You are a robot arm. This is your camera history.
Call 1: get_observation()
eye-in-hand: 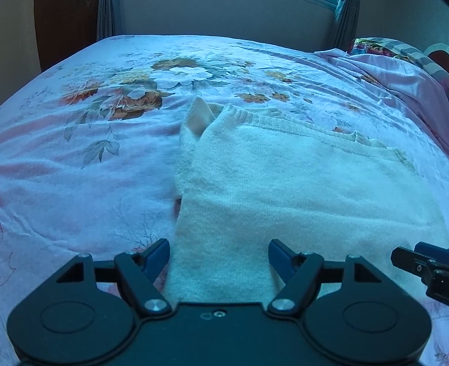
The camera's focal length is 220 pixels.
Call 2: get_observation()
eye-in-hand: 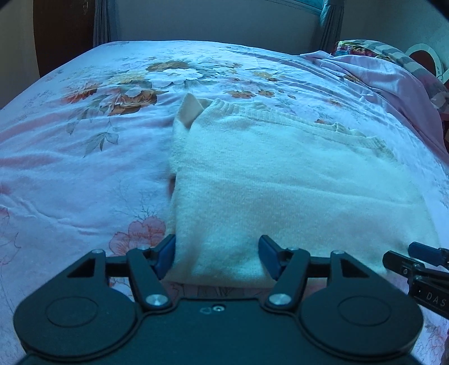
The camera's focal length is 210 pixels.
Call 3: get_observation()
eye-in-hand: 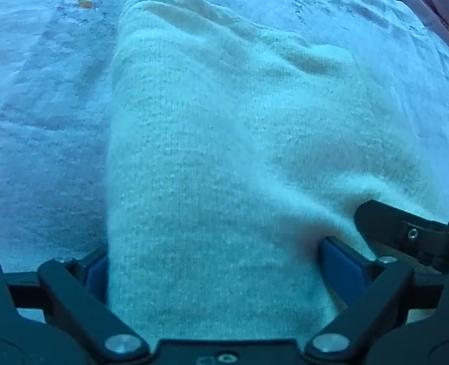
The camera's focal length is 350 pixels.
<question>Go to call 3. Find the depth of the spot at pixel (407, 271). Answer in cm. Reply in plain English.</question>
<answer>Roughly 8.9cm from the viewpoint.</answer>
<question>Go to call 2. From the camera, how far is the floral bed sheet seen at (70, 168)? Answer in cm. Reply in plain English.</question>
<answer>About 21.0cm.</answer>
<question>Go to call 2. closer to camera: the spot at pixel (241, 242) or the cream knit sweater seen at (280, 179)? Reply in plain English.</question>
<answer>It's the spot at pixel (241, 242).</answer>
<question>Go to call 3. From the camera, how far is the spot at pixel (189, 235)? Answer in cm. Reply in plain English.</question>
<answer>I'd estimate 11.6cm.</answer>
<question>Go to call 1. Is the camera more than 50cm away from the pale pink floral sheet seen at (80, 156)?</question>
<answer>No</answer>
